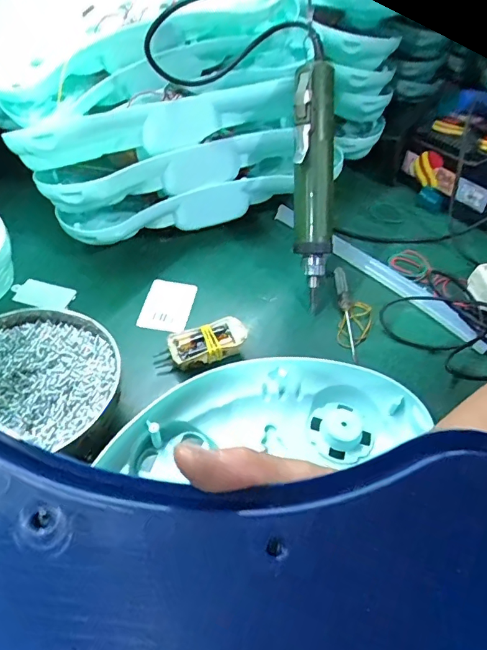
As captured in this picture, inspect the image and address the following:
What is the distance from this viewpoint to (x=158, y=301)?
1.669ft

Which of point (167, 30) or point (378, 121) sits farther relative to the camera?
point (378, 121)

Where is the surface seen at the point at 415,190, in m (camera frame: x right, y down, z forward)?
(0.221, -0.172, 0.602)

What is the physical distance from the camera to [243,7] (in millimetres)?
531

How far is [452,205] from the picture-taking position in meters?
0.57

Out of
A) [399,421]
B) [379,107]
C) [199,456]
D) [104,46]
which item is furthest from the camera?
[379,107]

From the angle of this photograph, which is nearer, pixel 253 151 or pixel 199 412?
pixel 199 412

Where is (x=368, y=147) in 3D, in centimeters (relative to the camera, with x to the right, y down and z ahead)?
(15.5, -22.0, 58.2)

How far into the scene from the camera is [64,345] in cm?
39.6

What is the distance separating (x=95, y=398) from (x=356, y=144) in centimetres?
41.9

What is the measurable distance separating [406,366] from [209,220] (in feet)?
0.88

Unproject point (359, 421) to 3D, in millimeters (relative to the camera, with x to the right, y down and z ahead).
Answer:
(97, 80, 389)

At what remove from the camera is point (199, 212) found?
52.6 cm

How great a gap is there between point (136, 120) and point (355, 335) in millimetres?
302

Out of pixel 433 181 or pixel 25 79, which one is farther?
pixel 433 181

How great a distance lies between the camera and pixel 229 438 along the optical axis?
14.96 inches

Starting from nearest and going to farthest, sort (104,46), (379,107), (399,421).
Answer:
(399,421) → (104,46) → (379,107)

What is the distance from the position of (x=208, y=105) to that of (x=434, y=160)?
0.26 m

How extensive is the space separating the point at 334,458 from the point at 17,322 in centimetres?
29.9

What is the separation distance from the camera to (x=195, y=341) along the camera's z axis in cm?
46.1

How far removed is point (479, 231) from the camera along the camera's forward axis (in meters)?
0.57

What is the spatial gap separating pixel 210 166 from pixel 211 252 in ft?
0.46

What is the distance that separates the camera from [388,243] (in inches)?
22.87
